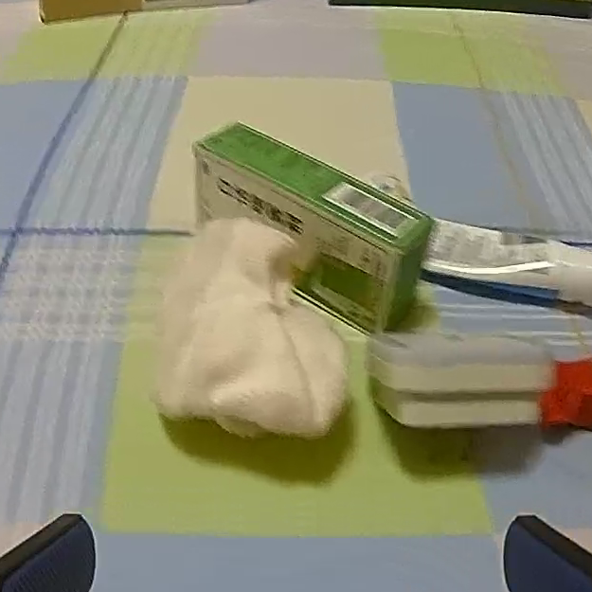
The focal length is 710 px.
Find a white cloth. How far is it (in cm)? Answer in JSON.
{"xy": [249, 359], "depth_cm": 24.5}
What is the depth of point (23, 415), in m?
0.282
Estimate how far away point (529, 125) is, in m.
0.462
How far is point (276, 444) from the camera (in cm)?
28.1
